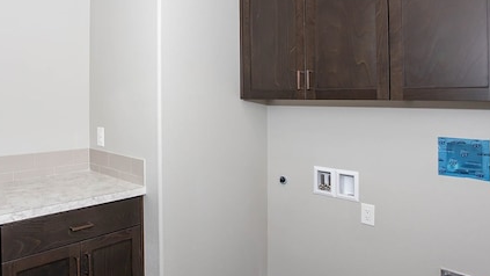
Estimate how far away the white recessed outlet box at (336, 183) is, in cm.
236.7
